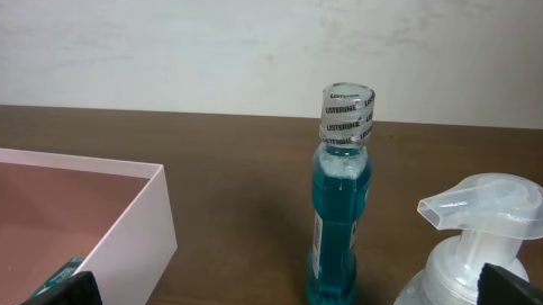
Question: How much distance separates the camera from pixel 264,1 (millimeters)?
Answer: 539 millimeters

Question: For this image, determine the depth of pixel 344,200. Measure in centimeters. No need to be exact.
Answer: 22 centimeters

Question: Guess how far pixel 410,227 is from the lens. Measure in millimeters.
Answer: 377 millimeters

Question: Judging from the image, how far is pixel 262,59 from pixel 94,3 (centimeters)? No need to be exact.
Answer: 27 centimeters

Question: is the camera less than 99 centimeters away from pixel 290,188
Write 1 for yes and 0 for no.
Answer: 1

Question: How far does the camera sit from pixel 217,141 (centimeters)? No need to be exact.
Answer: 55 centimeters

